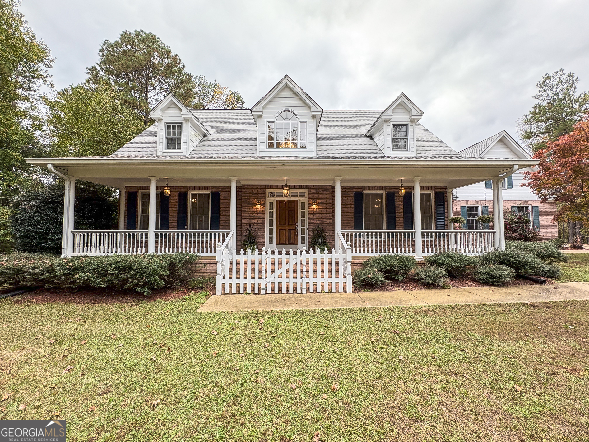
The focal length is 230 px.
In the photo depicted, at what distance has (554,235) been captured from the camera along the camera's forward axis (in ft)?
51.2

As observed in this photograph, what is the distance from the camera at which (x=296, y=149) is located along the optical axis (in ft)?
27.1

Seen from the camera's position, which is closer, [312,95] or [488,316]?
[488,316]

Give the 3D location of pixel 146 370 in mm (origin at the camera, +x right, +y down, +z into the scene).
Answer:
(-1758, 1772, 2691)

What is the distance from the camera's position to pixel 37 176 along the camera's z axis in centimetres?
1442

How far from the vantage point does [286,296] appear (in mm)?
5496

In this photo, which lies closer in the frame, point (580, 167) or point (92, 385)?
point (92, 385)

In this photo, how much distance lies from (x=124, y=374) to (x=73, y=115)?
45.3ft

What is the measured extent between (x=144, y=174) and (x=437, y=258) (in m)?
9.45

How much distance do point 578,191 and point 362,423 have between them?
562 inches

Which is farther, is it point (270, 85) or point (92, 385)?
point (270, 85)

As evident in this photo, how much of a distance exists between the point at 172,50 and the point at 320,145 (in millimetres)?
15540

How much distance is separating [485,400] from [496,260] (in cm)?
633

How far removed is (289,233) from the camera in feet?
31.4

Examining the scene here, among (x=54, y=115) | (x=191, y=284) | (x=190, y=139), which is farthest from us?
(x=54, y=115)

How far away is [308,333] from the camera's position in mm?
3555

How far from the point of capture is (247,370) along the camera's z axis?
8.79 feet

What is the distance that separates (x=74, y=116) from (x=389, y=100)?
41138 mm

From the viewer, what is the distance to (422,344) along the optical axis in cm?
320

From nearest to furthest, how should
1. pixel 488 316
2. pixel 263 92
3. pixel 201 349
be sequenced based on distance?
pixel 201 349
pixel 488 316
pixel 263 92

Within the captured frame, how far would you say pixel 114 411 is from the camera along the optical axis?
211 centimetres

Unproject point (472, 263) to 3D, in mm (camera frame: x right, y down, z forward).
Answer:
(5292, 1251, 6758)

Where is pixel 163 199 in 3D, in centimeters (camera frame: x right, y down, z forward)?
(-547, -88, 947)
